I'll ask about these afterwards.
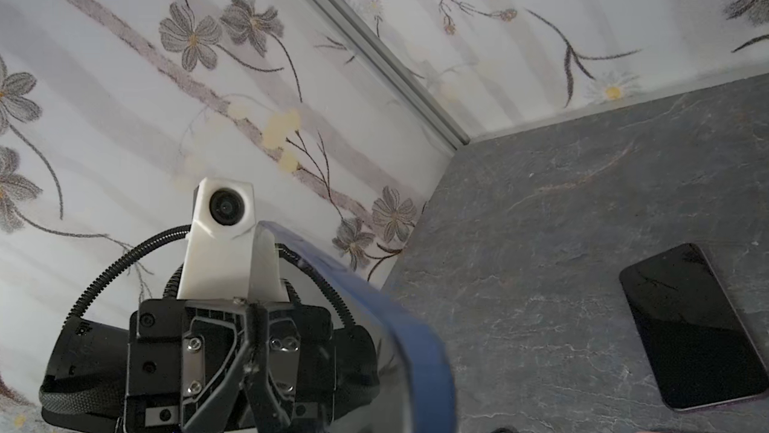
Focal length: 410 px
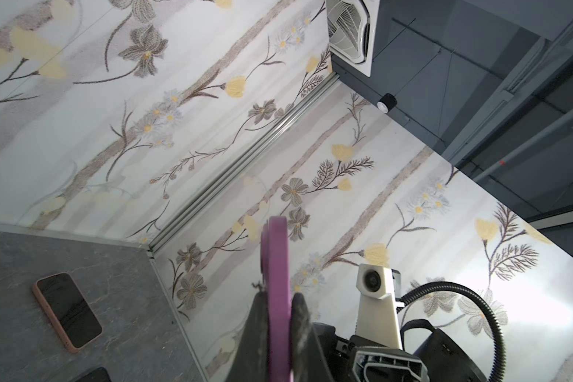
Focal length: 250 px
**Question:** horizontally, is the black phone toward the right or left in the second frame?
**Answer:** left

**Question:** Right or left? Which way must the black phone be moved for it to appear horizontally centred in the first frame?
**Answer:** left

